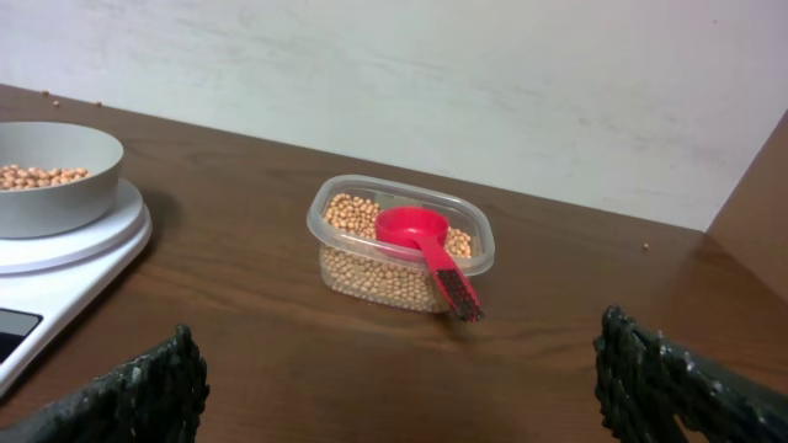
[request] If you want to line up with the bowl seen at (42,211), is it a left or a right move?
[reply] Left
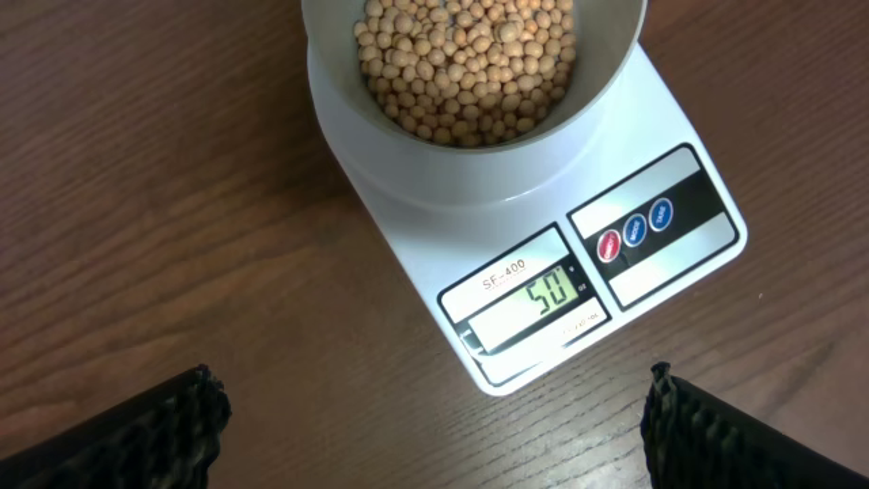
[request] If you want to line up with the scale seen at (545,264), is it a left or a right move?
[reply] Right
